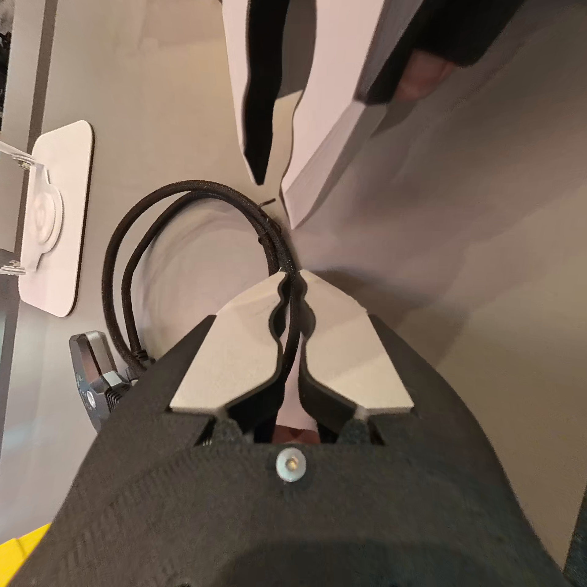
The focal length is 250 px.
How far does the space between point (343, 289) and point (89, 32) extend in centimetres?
42.7

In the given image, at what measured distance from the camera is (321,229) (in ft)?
0.473

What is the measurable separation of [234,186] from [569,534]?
237mm

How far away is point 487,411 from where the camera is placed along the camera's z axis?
105 mm

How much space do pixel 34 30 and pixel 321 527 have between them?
0.668m

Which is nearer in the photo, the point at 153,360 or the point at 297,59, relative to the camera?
the point at 297,59

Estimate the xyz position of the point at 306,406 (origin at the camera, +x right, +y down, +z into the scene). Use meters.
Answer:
(0.004, 0.034, 0.074)

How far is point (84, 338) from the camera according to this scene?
190 mm

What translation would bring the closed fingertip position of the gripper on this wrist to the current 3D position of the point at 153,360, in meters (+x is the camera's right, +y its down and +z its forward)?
(-0.116, 0.066, 0.060)

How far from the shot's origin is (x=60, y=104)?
31.7 centimetres

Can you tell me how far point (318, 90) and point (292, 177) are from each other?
29 millimetres

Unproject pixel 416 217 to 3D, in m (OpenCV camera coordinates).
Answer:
(0.060, -0.037, 0.121)

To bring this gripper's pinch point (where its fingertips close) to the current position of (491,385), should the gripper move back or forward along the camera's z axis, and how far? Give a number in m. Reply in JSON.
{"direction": "back", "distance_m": 0.038}

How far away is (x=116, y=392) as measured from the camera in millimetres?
179

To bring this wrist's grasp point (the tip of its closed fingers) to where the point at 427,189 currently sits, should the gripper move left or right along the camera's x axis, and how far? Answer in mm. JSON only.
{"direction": "right", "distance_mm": 65}

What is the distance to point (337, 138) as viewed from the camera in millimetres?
77

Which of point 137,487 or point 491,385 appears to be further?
point 491,385

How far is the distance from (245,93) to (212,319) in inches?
3.59

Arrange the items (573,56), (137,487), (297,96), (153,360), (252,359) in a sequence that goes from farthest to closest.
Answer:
(153,360) → (297,96) → (573,56) → (252,359) → (137,487)

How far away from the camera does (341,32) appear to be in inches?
2.44

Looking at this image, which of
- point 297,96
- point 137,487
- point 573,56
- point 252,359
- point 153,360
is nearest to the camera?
point 137,487

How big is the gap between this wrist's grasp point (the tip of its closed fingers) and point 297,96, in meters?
0.114

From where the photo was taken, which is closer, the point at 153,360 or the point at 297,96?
the point at 297,96

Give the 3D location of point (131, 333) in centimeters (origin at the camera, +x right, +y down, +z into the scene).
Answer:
(-13.8, 3.4, 21.0)

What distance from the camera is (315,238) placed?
145 mm

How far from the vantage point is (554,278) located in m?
0.097

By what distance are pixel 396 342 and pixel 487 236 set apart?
7.0 cm
